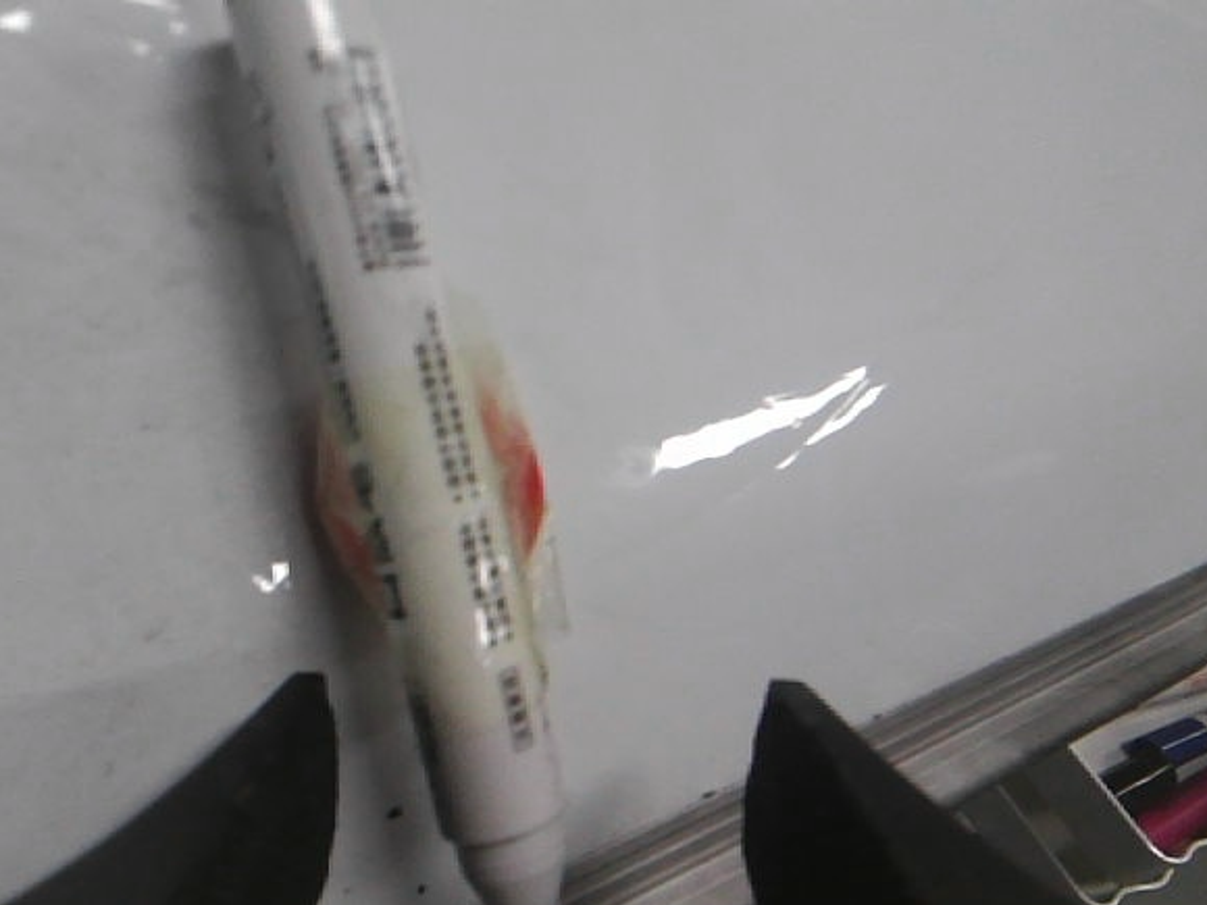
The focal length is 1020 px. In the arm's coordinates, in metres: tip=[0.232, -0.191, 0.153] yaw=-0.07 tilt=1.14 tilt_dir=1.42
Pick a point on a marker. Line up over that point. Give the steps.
Marker: at (413, 452)
Going straight down, the gripper lands at: (545, 753)
Error right in the picture ~ -0.020 m
Error up in the picture ~ 0.018 m
Picture right, in the arm's axes = (cos(yaw), sin(yaw)) = (cos(-0.07), sin(-0.07)) = (0.998, -0.070)
Picture up, in the arm's axes = (-sin(yaw), cos(yaw)) = (0.070, 0.998)
Move = error right * picture right + error up * picture up = -0.020 * (0.998, -0.070) + 0.018 * (0.070, 0.998) = (-0.019, 0.019) m
Target = tip + move = (0.232, -0.191) + (-0.019, 0.019) = (0.213, -0.172) m
Distance to move = sqrt((-0.019)**2 + 0.019**2) = 0.027 m
Already lined up (within 0.02 m)? 0.027 >= 0.02, so no
